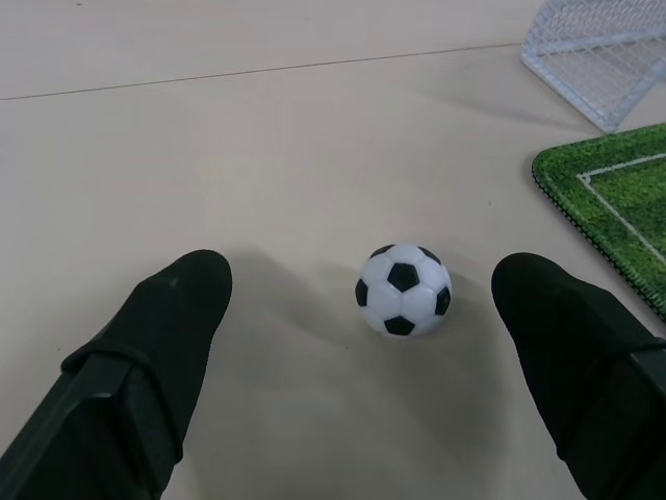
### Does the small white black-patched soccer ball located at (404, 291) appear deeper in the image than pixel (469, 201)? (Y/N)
N

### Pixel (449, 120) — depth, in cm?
About 15.8 centimetres

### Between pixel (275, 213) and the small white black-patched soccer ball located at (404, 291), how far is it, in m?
About 0.047 metres

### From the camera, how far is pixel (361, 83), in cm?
About 16.9 centimetres

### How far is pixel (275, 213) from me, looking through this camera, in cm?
About 12.3 centimetres

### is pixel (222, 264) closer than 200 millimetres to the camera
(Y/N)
Y

